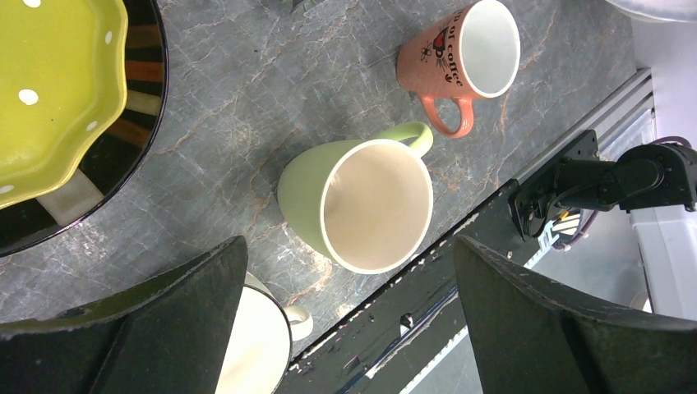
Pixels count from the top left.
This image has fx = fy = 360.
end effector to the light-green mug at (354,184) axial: 11 cm
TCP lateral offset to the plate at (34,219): 17 cm to the left
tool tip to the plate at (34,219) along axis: 3 cm
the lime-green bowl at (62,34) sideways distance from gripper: 15 cm to the left
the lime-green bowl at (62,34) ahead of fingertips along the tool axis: 10 cm
